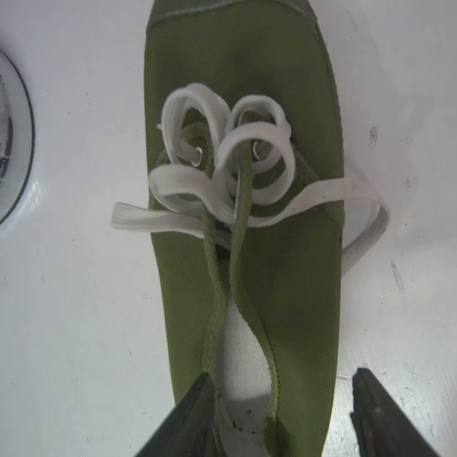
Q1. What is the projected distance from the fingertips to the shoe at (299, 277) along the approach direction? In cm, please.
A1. 4.1 centimetres.

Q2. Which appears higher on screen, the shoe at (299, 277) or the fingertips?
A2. The shoe at (299, 277).

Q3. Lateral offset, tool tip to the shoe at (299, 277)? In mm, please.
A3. Right by 14 millimetres.

